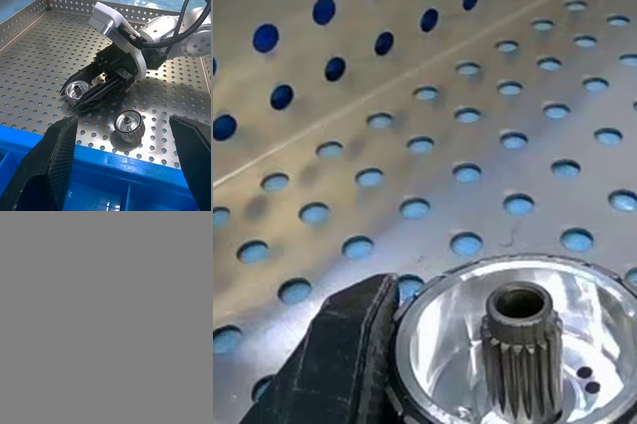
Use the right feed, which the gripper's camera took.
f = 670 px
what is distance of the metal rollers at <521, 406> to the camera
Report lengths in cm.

8 cm

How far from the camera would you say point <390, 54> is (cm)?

17 cm

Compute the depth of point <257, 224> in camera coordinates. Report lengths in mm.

143 mm

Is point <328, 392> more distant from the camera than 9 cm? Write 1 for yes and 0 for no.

0

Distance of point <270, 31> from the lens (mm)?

144 mm

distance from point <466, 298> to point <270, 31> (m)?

0.08 m

